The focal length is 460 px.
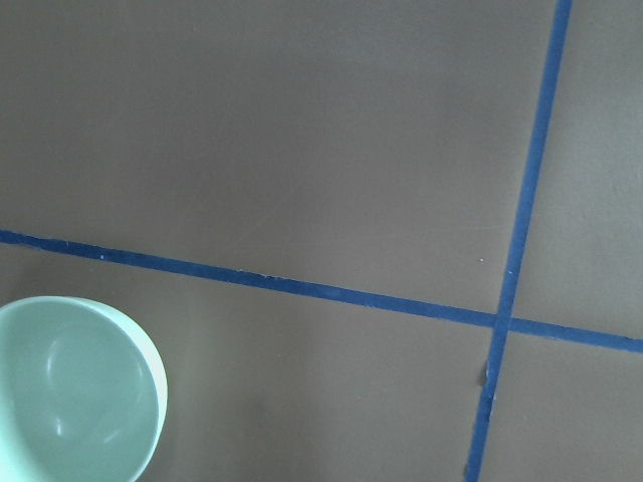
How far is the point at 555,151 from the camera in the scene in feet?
1.038

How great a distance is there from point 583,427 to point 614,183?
0.172m

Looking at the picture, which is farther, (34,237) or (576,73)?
(34,237)

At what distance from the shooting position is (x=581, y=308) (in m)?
0.322

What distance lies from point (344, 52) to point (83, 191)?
0.684 feet

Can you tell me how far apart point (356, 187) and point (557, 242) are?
144mm

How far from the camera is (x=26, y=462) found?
320 millimetres

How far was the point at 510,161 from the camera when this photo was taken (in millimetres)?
318

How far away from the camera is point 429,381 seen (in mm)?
331

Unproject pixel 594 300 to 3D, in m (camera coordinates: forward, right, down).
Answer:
(0.321, 0.188, 0.042)

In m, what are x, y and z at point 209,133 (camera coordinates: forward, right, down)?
(0.326, -0.079, -0.075)

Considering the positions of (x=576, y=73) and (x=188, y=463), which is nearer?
(x=576, y=73)

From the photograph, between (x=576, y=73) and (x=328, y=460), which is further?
(x=328, y=460)

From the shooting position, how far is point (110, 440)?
32.8cm

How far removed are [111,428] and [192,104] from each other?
0.237m

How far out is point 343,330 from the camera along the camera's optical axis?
0.331 m

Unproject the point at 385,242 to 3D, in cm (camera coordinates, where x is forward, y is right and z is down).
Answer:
(32.6, 4.4, 0.2)

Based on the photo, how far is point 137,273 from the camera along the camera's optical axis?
0.336 metres

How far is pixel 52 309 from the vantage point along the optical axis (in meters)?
0.307

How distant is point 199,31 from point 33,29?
0.390 feet

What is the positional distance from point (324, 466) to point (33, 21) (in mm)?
379
